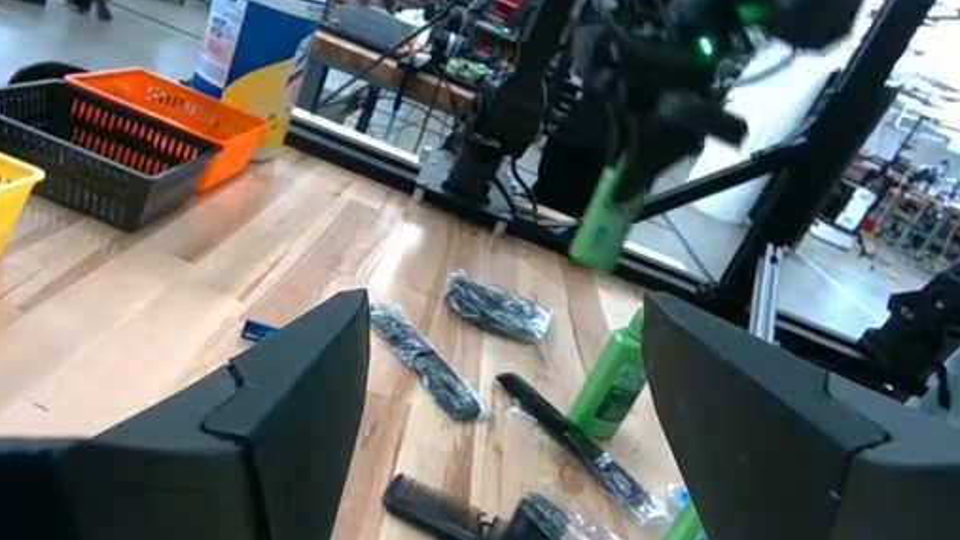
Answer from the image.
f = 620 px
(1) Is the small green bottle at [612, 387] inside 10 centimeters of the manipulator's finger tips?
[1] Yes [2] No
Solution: [2]
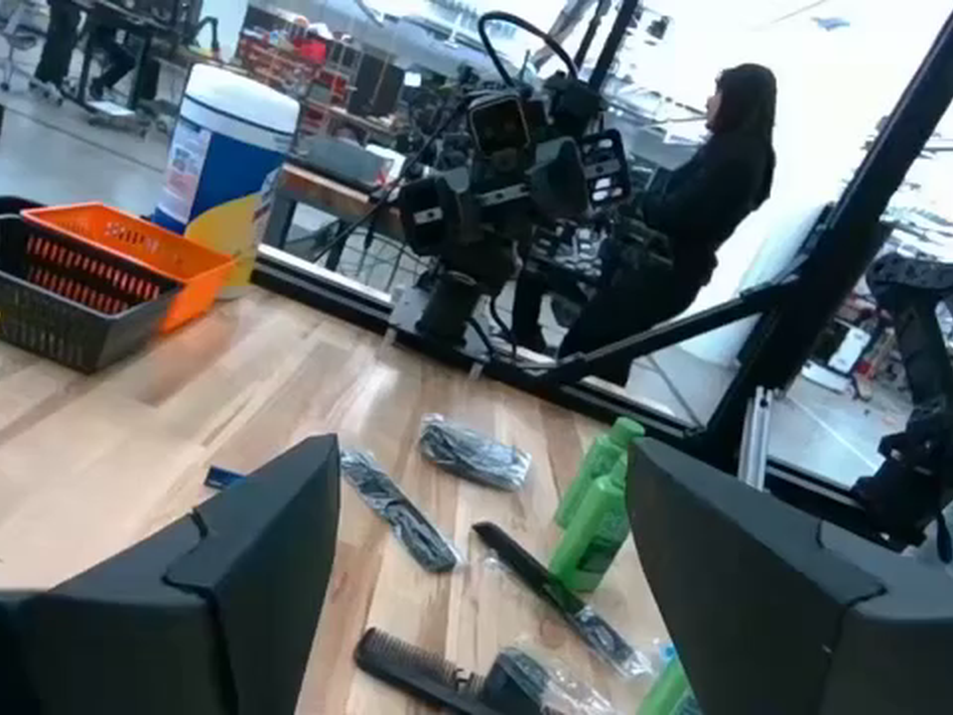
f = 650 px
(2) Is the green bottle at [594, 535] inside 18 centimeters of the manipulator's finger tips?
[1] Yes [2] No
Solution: [2]
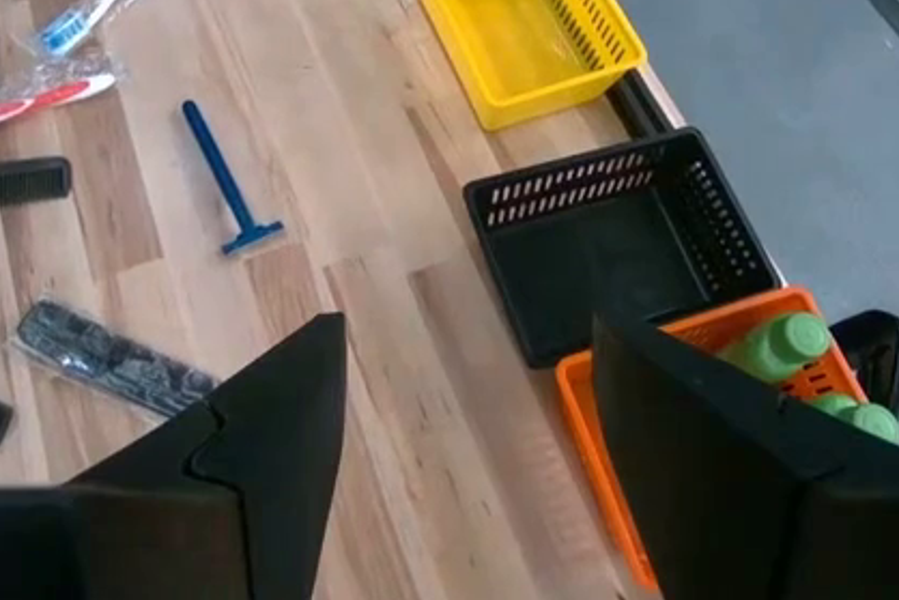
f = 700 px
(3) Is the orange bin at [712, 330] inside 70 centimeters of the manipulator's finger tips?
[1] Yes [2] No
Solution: [1]
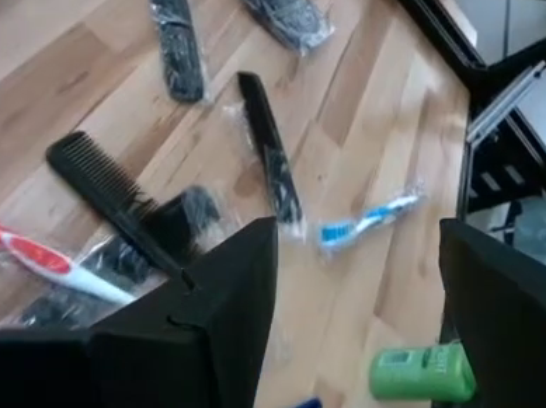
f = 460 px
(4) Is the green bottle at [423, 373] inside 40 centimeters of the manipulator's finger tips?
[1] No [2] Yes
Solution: [2]
